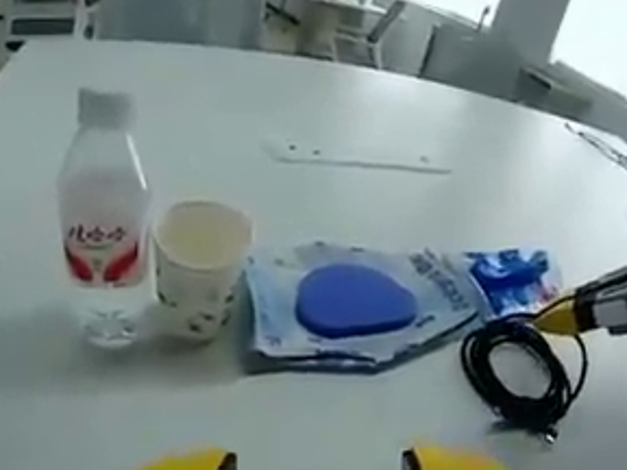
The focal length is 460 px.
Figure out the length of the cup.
9.6 centimeters.

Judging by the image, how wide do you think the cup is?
5.3 centimeters.

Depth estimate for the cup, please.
30.2 centimeters.

